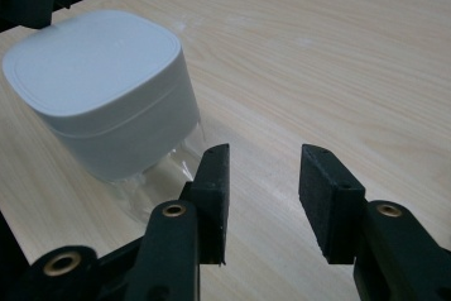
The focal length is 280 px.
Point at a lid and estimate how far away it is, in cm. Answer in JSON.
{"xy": [96, 55], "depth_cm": 13.3}
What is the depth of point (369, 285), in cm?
6.8
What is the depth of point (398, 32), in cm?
33.6
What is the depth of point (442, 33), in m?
0.329
